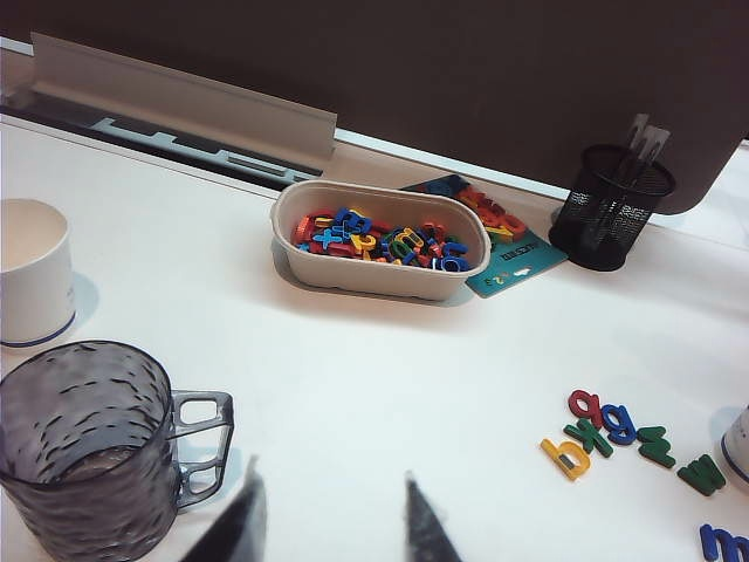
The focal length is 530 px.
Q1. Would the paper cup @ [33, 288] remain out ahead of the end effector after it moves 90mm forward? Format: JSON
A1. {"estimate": true}

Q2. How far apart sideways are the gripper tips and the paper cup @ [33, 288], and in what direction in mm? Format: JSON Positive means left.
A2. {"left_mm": 205}

